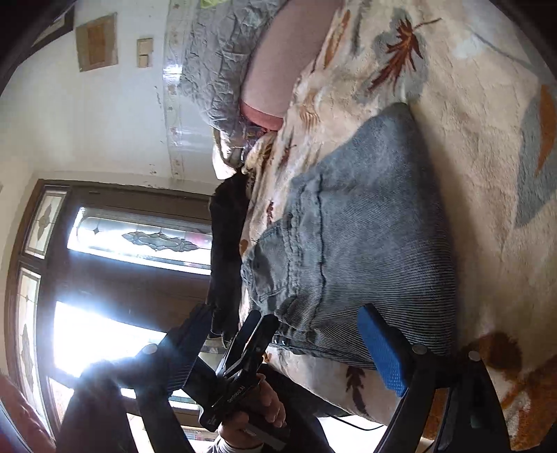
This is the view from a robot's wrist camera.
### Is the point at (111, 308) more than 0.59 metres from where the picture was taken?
Yes.

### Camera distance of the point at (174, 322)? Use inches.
45 inches.

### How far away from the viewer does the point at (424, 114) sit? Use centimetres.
11 centimetres.

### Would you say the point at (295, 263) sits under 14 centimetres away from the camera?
No.

